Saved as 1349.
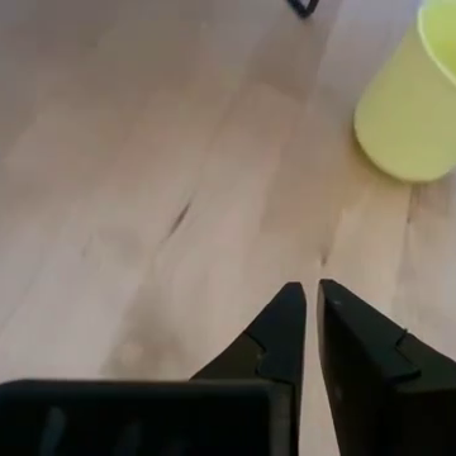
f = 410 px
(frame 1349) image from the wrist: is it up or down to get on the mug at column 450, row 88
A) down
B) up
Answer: B
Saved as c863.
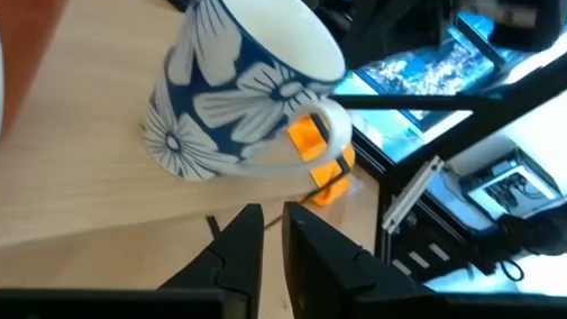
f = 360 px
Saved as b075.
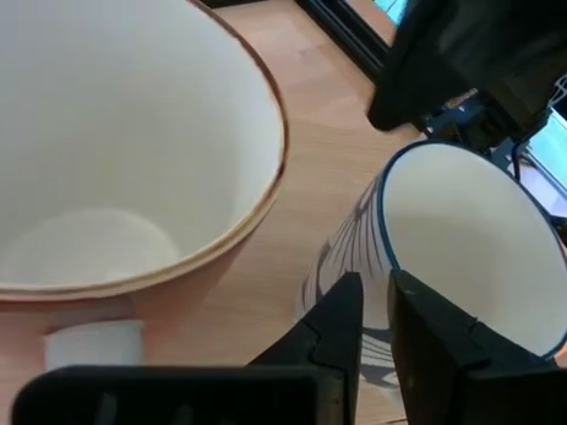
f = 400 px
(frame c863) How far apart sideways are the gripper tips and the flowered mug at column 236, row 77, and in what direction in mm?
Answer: 12 millimetres left.
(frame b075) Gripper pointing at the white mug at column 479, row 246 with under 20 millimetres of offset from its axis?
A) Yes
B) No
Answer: B
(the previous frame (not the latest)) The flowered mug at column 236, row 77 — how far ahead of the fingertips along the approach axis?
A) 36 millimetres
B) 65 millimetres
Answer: B
